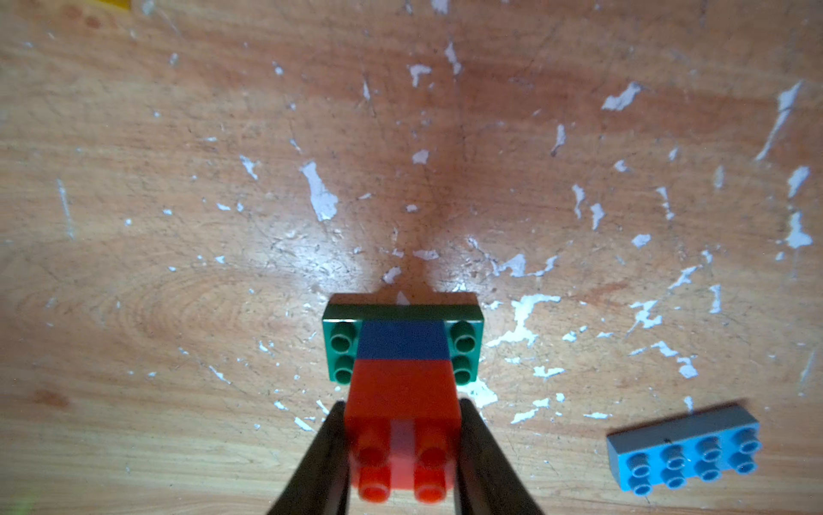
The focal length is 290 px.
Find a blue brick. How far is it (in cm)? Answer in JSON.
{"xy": [667, 453], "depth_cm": 14.2}
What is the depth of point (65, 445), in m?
0.158
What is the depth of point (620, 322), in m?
0.124
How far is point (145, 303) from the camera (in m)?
0.121
